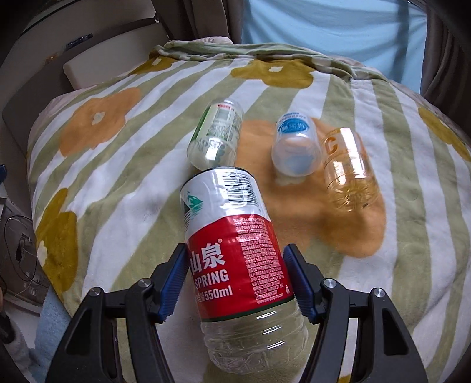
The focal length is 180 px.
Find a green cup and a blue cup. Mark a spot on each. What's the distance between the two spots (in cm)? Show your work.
Green cup: pixel (216, 135), depth ≈ 19.6 cm
Blue cup: pixel (295, 147), depth ≈ 19.0 cm
Gap in the image plane ≈ 9.1 cm
Depth gap = 19.6 - 19.0 = 0.6 cm
Total distance = √(gap in the image plane² + depth gap²) = √(9.1² + 0.6²) = 9.1 cm
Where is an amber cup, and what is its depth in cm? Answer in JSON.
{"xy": [348, 168], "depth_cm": 15.2}
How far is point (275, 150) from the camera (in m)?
0.205
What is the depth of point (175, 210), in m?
0.209
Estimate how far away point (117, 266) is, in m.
0.170
